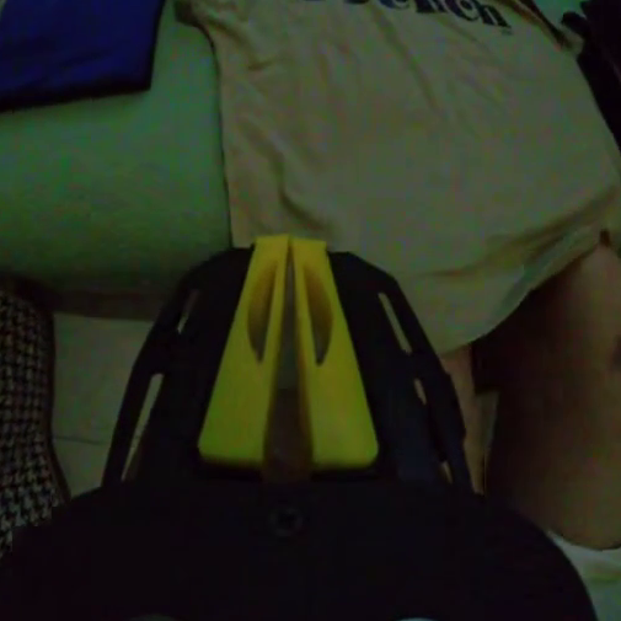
The picture puts point (90, 284) at a depth of 0.431 m.
The range from the camera to point (6, 207) is 0.337 m.
Point (499, 246) lies at roughly 0.410 m from the camera.
The camera's distance to point (51, 442) comes out to 0.770 m.
Point (410, 132) appears at a camera distance of 0.414 m.
